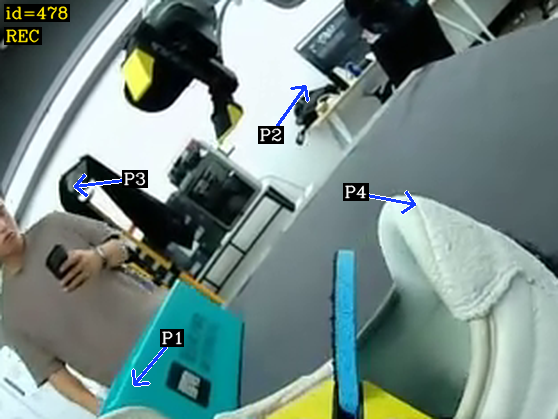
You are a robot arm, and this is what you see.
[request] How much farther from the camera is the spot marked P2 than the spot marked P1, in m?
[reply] 2.66 m
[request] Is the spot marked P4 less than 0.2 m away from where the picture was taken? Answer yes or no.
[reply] yes
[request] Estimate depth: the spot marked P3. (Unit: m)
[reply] 2.17 m
